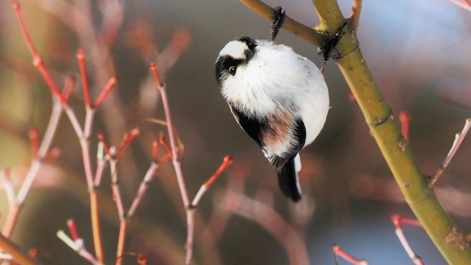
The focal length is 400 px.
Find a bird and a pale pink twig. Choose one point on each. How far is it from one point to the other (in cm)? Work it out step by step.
Bird: pixel (274, 102), depth ≈ 13.7 cm
Pale pink twig: pixel (179, 172), depth ≈ 13.2 cm
Offset in the image plane ≈ 4.0 cm
Depth offset = 13.7 - 13.2 = 0.5 cm
Total distance = sqrt(offset in the image plane^2 + depth offset^2) = sqrt(4.0^2 + 0.5^2) = 4.0 cm
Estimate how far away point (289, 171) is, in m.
0.17
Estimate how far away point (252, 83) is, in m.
0.13
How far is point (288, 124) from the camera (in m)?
0.15
